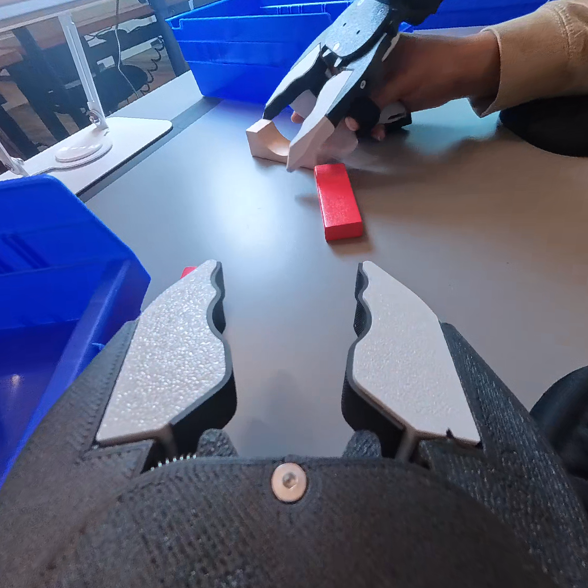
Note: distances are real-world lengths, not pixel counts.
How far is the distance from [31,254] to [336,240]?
0.200m

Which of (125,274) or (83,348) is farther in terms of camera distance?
(125,274)

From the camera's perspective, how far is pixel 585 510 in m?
0.107

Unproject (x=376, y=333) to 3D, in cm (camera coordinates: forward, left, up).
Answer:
(8.8, -2.4, -1.2)

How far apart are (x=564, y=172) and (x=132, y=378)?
344 millimetres

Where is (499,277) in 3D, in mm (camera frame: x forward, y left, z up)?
(192, -134, 11)

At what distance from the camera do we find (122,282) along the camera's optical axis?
16.7 centimetres

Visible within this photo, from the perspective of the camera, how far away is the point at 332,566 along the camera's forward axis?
0.140 feet

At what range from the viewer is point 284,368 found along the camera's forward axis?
0.174 metres

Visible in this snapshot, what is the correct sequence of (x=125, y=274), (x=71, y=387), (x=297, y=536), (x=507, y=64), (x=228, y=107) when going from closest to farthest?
(x=297, y=536)
(x=71, y=387)
(x=125, y=274)
(x=507, y=64)
(x=228, y=107)

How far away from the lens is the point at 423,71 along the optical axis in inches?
10.04

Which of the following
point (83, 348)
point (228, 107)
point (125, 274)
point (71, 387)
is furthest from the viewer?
point (228, 107)

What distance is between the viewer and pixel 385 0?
0.729 ft

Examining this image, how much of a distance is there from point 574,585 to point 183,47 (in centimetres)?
60.5

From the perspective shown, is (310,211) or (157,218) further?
(157,218)

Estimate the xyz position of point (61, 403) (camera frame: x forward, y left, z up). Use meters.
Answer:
(0.066, 0.053, -0.025)

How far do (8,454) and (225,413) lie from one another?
174 mm

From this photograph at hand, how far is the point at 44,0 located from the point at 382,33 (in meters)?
0.334

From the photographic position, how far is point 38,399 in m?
0.181

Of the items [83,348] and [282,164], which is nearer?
[83,348]

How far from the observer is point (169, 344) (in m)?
0.082

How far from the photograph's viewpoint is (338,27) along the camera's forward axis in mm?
257

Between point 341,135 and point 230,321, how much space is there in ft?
0.652
